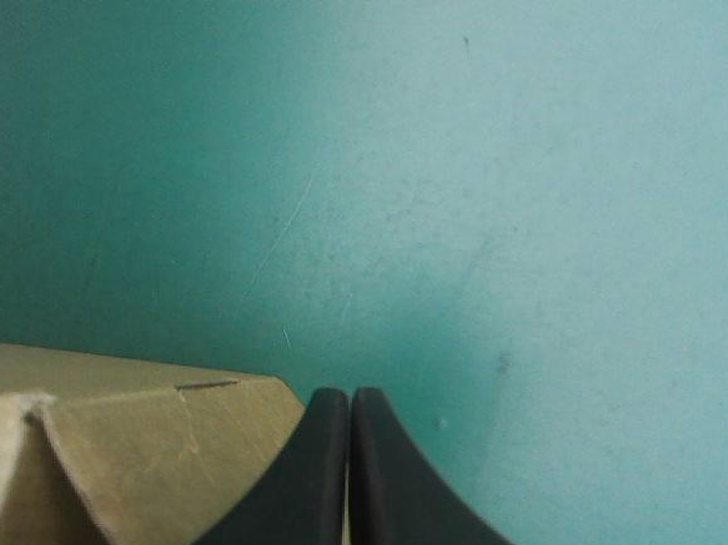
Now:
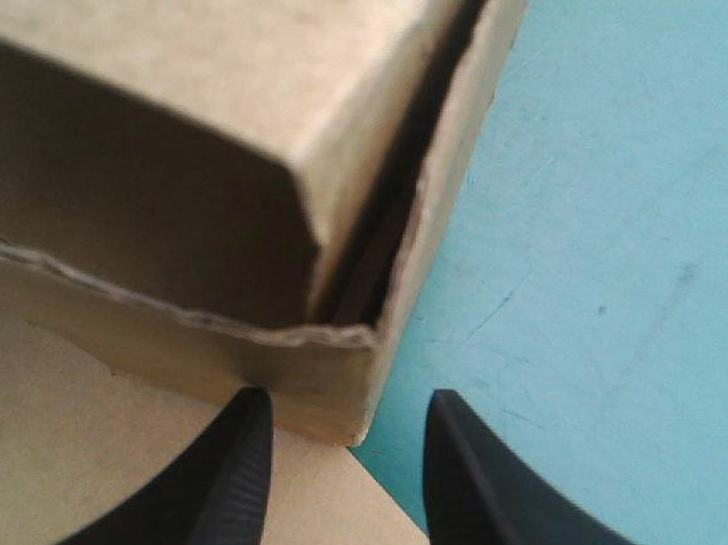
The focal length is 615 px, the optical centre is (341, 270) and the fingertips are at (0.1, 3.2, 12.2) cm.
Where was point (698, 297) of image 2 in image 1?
[518, 382]
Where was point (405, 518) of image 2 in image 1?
out of view
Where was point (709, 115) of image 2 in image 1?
[479, 199]
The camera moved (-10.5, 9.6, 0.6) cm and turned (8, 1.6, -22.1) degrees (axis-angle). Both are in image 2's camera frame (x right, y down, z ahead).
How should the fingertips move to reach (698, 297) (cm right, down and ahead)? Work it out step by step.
Same point in image 1: (518, 382)
Lens distortion: small
Without the rotation = (518, 382) rotated by (-8, -1.6, 22.1) degrees = (433, 529)
Parallax in x = 433 - 698 = -265 px
Pixels from centre = 433 - 341 = 92 px
Depth = (focal length · move right - pixels from centre · move ahead) / parallax = (615 · (-10.5) - 92 · 0.6) / (-265) = (-6457.5 - 55.2) / (-265) = -6512.7 / (-265) = 24.6 cm
Right of the camera ≈ 14.1 cm
Down from the camera ≈ 1.1 cm
Offset = (right, down, depth) - fingertips = (14.1, 1.1, 24.6) - (0.1, 3.2, 12.2) = (14.0, -2.1, 12.4) cm
Between the fingers? no
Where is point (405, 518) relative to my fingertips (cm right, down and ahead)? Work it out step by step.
Same point in image 1: out of view, so can't triangulate
Depth by eye ≈ 21.8 cm
Right of the camera = (x - centre x) · depth / focal length = (405 - 341) · 21.8 / 615 = 2.3 cm
Down from the camera = (y - centre y) · depth / focal length = (518 - 270) · 21.8 / 615 = 8.8 cm
Offset = (right, down, depth) - fingertips = (2.3, 8.8, 21.8) - (0.1, 3.2, 12.2) = (2.2, 5.6, 9.6) cm
Between the fingers? no
